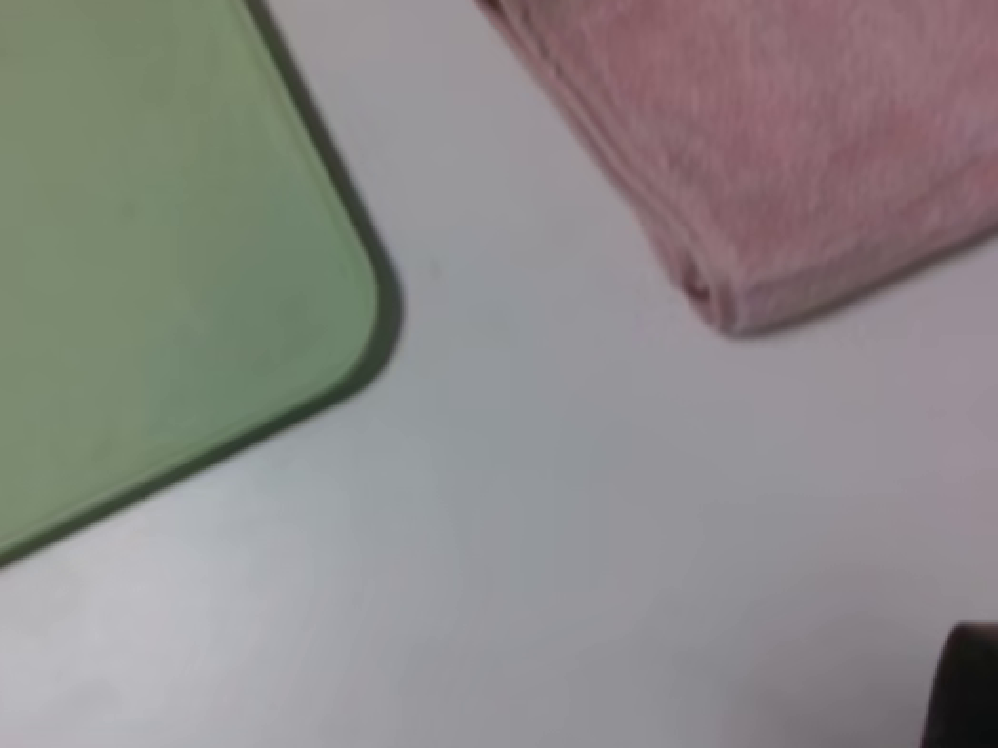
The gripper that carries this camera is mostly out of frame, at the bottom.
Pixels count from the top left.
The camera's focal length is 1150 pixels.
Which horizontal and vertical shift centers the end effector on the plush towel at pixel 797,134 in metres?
0.121 meters to the right, then 0.024 meters up

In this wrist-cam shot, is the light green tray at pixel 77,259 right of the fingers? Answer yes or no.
no

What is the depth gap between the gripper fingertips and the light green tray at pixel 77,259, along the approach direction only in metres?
0.305 meters

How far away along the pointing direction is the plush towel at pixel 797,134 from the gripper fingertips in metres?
0.265 meters

